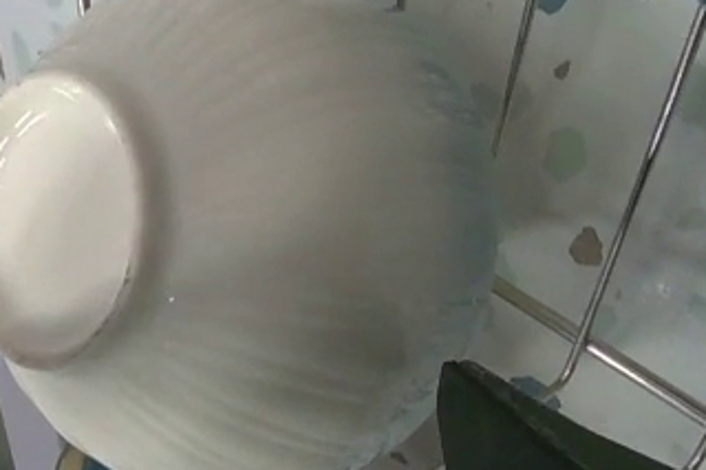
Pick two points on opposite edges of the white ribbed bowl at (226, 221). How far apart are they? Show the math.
Actual size ~ 10.6 cm
Opposite edges: (50, 420), (432, 38)
Apparent size = sqrt((432 - 50)**2 + (420 - 38)**2) = 540 px
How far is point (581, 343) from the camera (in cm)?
21.3
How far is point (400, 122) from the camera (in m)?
0.15
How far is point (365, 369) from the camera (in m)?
0.15
